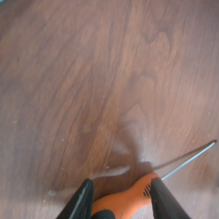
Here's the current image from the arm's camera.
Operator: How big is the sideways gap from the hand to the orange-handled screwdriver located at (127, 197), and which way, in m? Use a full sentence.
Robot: For the fingers to line up with the orange-handled screwdriver located at (127, 197), the hand should shift 0.003 m to the right.
